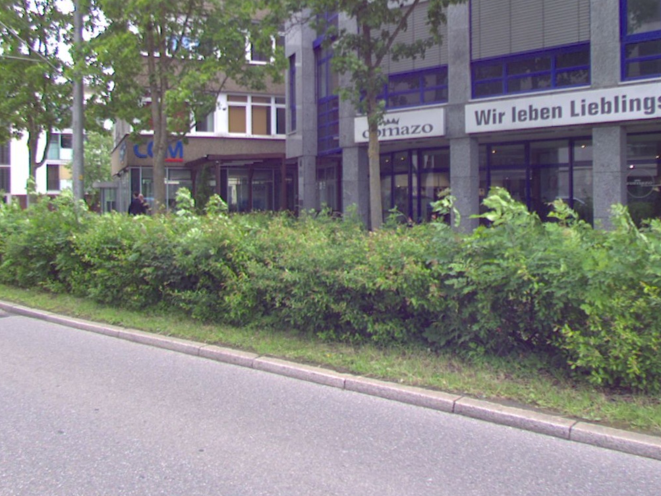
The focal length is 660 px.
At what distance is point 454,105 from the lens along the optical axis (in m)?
16.7

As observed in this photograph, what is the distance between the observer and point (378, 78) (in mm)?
12933

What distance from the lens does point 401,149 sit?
815 inches

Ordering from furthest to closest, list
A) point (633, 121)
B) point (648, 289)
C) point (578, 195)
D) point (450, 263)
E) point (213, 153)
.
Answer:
point (213, 153) → point (578, 195) → point (633, 121) → point (450, 263) → point (648, 289)

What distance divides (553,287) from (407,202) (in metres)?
18.0

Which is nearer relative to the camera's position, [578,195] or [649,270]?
[649,270]

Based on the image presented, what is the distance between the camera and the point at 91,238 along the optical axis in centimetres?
935

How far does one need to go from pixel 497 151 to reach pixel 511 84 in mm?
3838

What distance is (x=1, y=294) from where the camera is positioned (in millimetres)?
11651

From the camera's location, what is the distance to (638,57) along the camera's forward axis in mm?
13777

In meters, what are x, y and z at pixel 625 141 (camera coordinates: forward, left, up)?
(14.19, -6.49, 2.27)

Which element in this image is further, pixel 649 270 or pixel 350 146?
pixel 350 146

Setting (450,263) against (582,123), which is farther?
(582,123)

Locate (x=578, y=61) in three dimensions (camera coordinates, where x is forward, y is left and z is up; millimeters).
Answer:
(14583, -5662, 4136)

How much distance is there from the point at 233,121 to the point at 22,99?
9.05 meters

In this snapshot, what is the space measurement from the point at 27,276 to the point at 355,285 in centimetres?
694

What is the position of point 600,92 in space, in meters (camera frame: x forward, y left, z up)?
(14.08, -5.92, 3.32)

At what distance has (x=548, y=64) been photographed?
49.6ft

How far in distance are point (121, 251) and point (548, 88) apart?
419 inches

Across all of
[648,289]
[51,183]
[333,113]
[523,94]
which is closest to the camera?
[648,289]

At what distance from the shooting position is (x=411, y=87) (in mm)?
17876

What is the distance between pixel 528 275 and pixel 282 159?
65.5ft

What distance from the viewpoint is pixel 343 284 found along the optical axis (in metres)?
6.43
